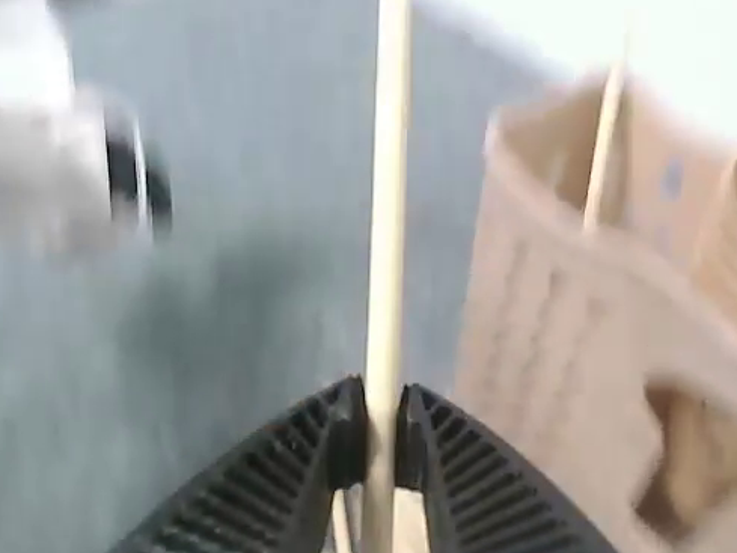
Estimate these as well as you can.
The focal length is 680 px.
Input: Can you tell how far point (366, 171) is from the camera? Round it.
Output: 0.47m
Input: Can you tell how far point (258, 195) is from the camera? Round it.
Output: 0.45m
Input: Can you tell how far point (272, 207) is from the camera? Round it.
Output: 0.44m
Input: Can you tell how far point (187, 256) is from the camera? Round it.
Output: 0.41m
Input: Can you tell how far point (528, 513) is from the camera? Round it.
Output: 0.10m
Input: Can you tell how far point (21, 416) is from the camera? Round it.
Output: 0.34m
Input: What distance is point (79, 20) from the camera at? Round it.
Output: 0.64m
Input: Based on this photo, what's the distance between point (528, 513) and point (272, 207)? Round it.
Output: 0.37m
